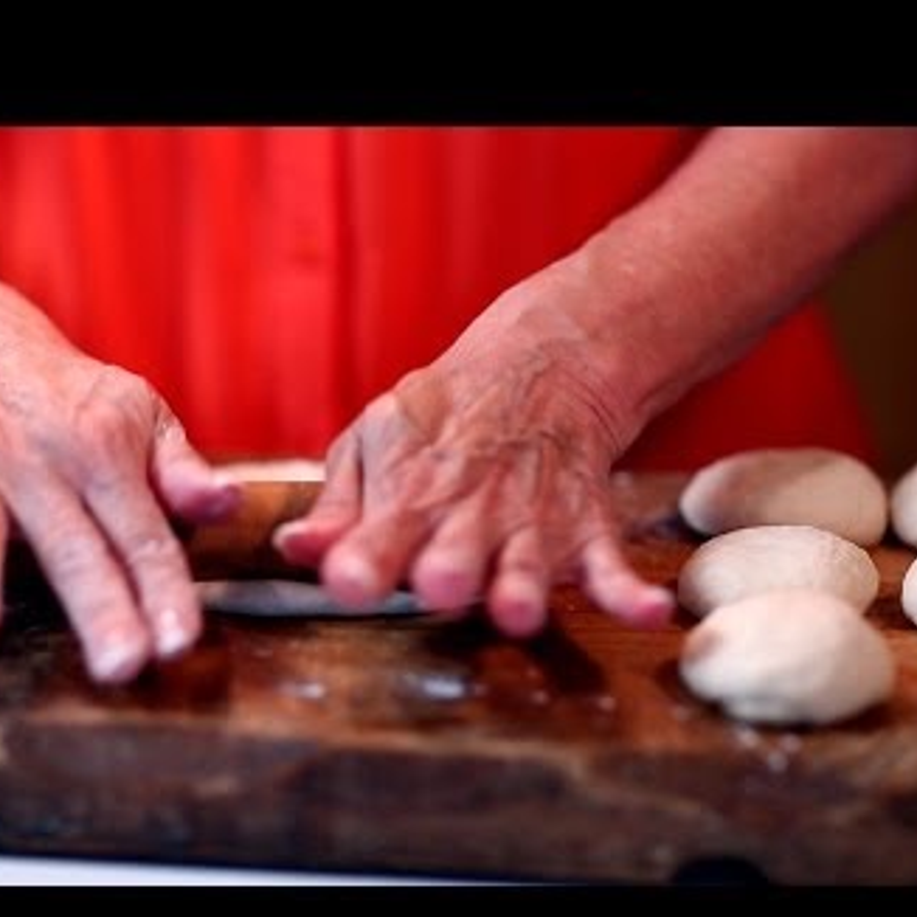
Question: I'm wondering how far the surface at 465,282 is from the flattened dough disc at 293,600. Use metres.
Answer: 0.267 m

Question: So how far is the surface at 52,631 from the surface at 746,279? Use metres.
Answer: 0.274 m

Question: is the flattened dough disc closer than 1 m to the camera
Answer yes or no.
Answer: yes

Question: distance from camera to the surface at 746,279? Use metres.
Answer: 0.805 m

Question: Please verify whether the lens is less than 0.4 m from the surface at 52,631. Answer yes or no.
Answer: no

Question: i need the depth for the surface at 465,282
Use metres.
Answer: 0.933 m

